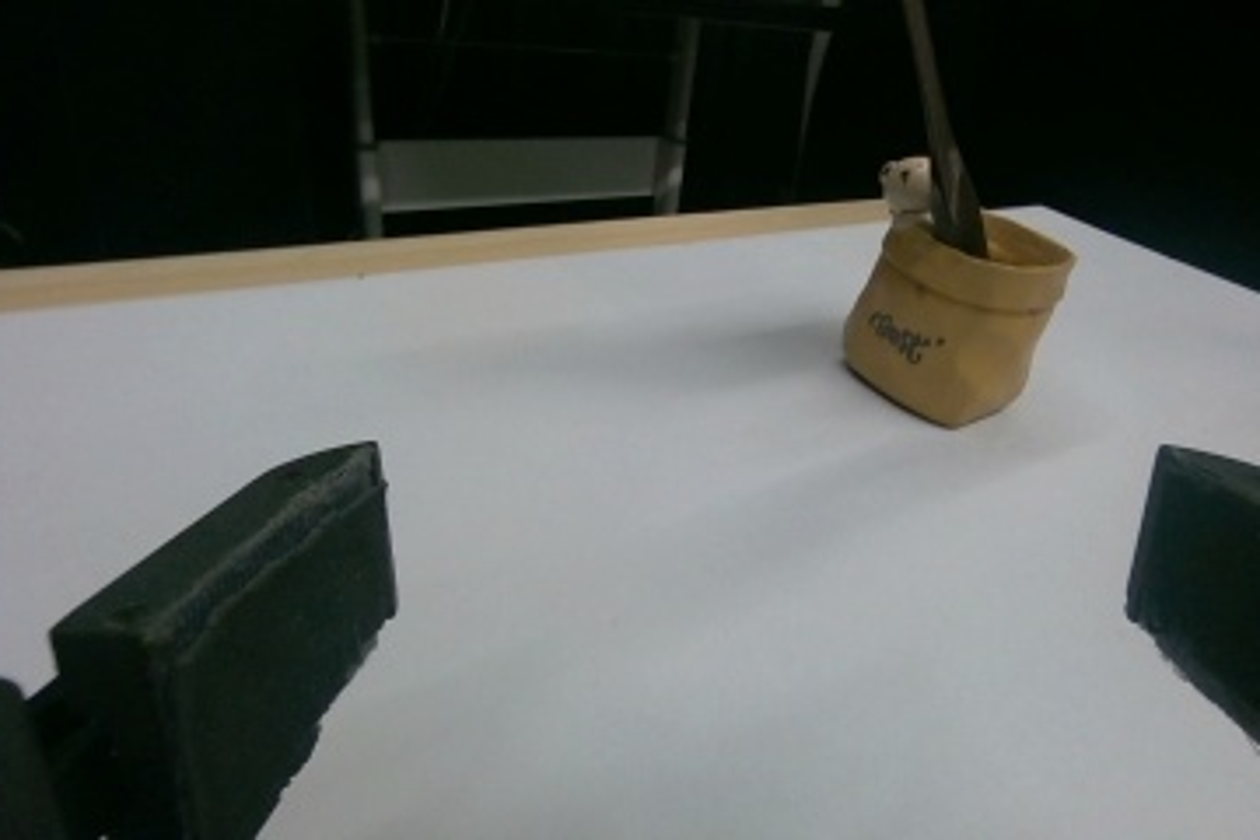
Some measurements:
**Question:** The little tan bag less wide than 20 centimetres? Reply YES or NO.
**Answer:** YES.

